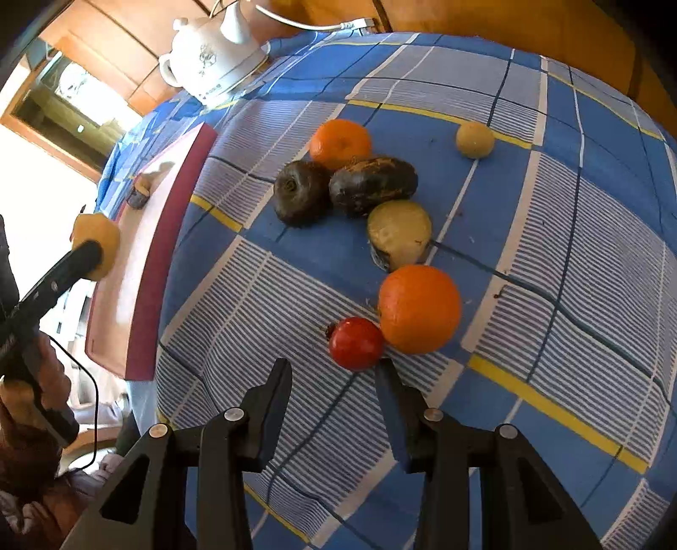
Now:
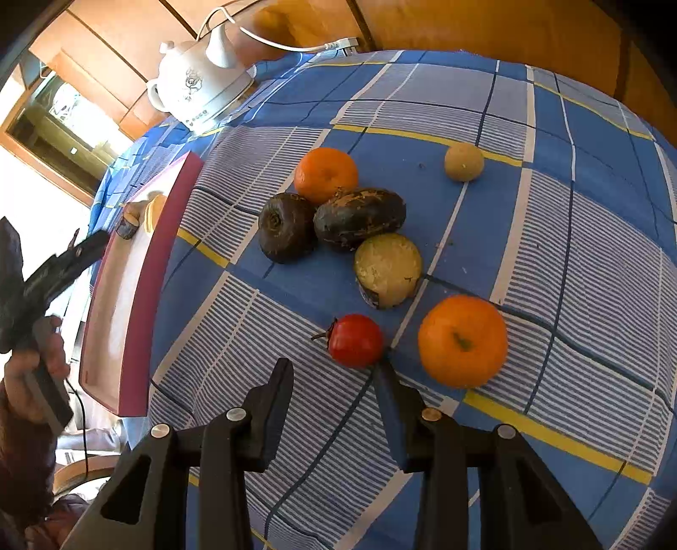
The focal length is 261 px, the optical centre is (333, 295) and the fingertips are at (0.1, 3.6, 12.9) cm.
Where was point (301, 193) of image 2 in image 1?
[316, 161]
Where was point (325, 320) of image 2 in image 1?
[336, 283]
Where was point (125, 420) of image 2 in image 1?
[131, 388]
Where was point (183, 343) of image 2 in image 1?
[193, 304]
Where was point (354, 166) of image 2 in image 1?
[368, 138]
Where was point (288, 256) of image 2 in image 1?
[302, 220]
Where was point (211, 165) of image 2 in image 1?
[225, 136]
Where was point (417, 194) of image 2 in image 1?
[428, 166]
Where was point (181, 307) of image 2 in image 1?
[192, 269]
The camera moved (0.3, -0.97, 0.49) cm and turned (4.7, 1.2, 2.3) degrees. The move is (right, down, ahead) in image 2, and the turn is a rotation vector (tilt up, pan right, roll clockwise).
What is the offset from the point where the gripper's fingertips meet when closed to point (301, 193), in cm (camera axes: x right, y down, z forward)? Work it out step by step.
Same point in image 1: (316, 161)
Lens distortion: small
With the camera's turn undone = (316, 161) rotated by (-4.7, -1.2, -2.3) degrees = (306, 188)
Disparity in x = 306 - 301 = 5 px, too small to triangulate
Depth by eye ≈ 15.5 cm
Right of the camera ≈ -2.0 cm
Down from the camera ≈ -6.4 cm
Offset = (right, down, depth) - fingertips = (-2.0, -6.4, 15.5) - (0.1, 3.6, 12.9) = (-2.1, -10.0, 2.6) cm
Would closing now pinch that exact spot? no
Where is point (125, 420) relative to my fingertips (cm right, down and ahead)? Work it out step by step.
Same point in image 1: (131, 388)
Lens distortion: too large to triangulate
Depth by eye ≈ 19.5 cm
Right of the camera ≈ -23.1 cm
Down from the camera ≈ 13.9 cm
Offset = (right, down, depth) - fingertips = (-23.1, 13.9, 19.5) - (0.1, 3.6, 12.9) = (-23.2, 10.3, 6.6) cm
Would closing now pinch that exact spot? no
